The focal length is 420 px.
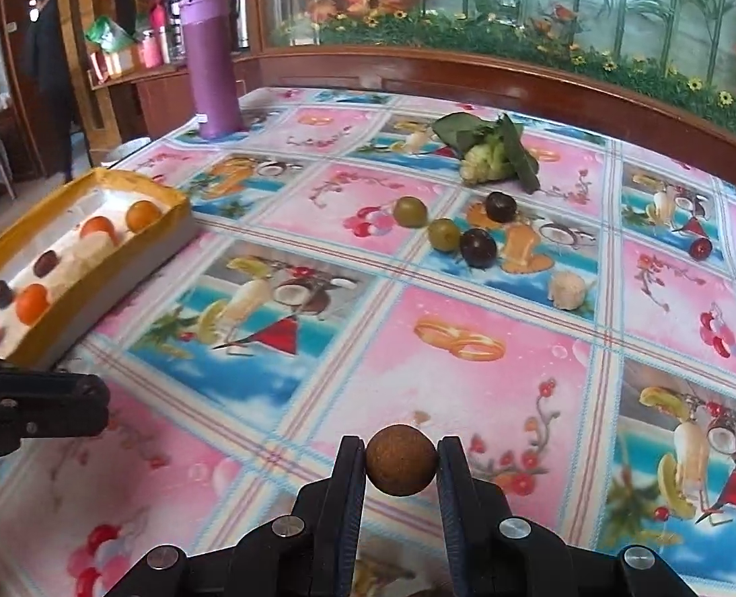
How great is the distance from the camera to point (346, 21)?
3.822 feet

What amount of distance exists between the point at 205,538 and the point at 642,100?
129.3cm

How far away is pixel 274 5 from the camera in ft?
4.05

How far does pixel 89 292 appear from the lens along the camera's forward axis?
0.793 feet

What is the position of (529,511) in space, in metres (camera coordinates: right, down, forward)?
(0.071, 0.093, 0.156)

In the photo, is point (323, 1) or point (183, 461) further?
point (323, 1)

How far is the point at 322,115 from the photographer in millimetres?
527

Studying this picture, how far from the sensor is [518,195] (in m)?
0.36

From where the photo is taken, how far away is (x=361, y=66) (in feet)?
3.99

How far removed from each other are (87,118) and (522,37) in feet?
7.41

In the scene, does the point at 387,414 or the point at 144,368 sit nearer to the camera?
the point at 387,414

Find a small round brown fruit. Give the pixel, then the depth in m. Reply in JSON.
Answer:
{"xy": [401, 461], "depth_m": 0.105}

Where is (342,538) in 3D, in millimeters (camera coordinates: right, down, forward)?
(-6, 48, 73)

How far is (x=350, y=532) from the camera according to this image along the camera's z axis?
81mm

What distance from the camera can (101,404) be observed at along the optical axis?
146 millimetres

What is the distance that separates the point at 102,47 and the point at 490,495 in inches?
88.53

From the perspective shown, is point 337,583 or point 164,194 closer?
point 337,583

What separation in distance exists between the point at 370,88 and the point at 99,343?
126.6cm
